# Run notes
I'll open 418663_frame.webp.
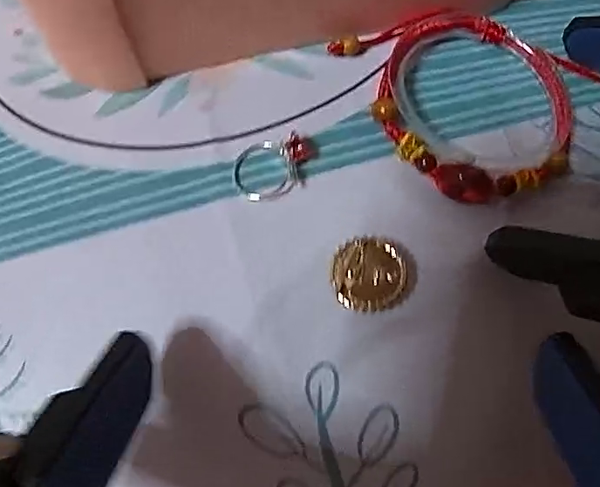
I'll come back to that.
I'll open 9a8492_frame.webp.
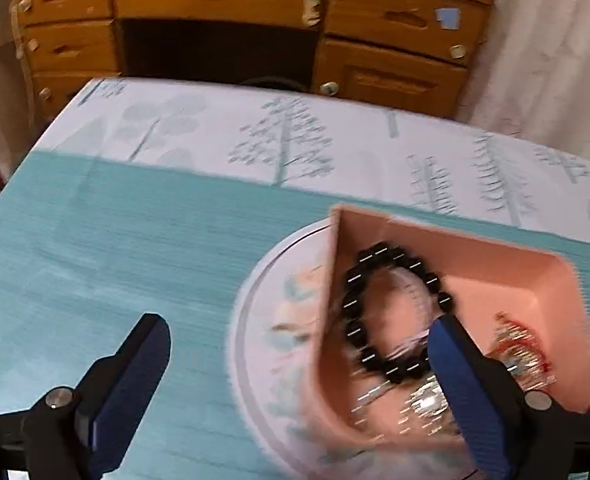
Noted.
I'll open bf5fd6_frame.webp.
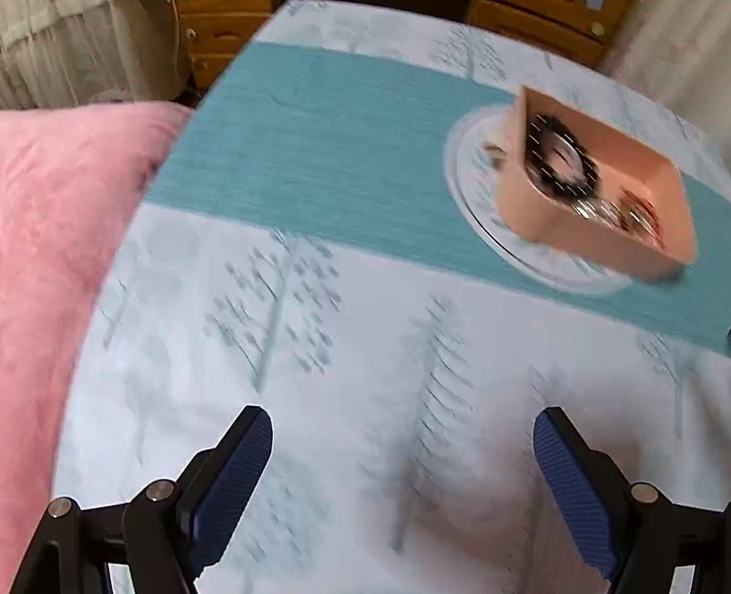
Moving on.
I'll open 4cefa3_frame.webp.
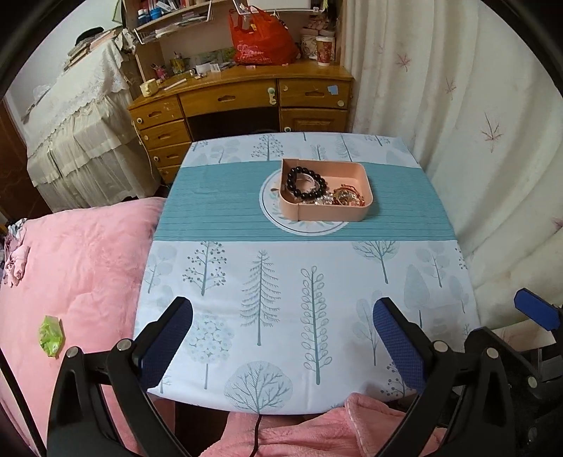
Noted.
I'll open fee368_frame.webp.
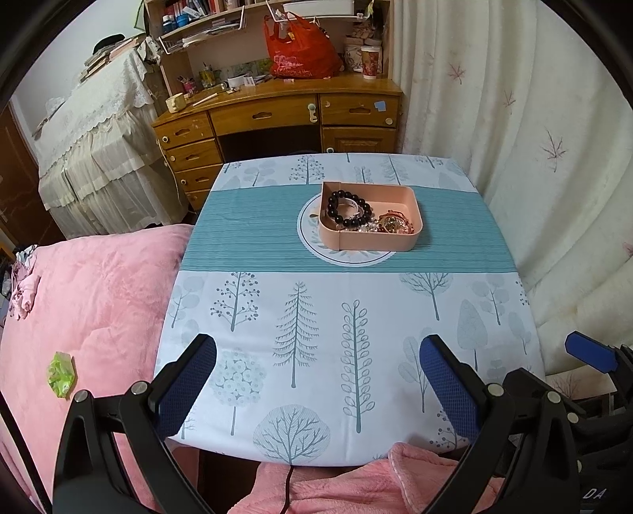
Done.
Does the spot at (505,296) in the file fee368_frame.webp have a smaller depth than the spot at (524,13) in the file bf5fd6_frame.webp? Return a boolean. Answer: True
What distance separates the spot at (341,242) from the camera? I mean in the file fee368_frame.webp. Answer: 0.399 metres
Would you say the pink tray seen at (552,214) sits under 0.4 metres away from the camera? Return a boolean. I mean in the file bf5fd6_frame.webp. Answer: True
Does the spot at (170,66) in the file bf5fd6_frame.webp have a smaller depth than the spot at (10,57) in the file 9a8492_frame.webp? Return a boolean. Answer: False
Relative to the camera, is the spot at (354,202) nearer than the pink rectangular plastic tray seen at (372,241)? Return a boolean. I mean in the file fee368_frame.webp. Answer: False
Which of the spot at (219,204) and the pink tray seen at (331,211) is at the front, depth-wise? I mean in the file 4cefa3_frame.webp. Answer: The pink tray seen at (331,211)
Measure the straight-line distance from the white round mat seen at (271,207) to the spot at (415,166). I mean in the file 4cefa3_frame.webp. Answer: 0.419 metres
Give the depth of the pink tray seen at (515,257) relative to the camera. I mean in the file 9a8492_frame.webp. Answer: 0.229 metres
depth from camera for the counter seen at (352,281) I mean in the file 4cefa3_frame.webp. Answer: 0.341 metres
